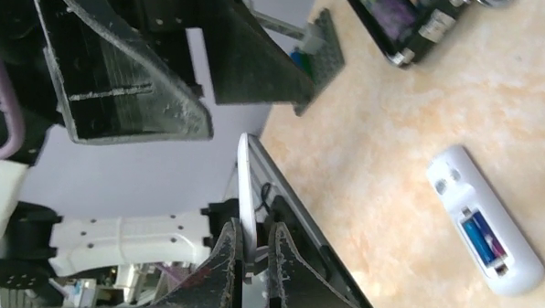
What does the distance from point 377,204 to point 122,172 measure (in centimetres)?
53.8

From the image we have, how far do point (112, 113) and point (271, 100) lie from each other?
0.091 m

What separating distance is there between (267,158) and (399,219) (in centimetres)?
35.0

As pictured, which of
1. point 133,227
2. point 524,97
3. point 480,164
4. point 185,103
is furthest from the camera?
point 133,227

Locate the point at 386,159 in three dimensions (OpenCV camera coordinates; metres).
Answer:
(0.137, 0.007, 0.477)

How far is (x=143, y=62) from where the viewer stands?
17.4 cm

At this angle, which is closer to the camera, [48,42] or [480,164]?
[48,42]

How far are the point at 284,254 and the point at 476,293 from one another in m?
0.315

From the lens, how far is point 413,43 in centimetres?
42.4

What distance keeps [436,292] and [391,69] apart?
267 mm

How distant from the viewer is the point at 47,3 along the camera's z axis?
181 mm

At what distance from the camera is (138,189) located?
2.722 feet

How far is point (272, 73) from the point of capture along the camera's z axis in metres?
0.234

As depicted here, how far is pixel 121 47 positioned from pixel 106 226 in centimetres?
38.3

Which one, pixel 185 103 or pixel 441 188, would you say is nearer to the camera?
pixel 185 103

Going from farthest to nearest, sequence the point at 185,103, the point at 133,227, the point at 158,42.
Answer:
1. the point at 133,227
2. the point at 158,42
3. the point at 185,103

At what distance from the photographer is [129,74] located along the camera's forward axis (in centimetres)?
18.5

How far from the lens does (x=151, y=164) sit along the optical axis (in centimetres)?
81.4

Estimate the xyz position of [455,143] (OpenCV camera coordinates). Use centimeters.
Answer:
(18.3, -1.0, 39.6)

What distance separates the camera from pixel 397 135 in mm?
469

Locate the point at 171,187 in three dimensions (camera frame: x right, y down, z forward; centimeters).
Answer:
(-21.9, 7.4, 85.6)

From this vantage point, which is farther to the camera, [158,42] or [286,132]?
[286,132]

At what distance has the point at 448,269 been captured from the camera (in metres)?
0.375
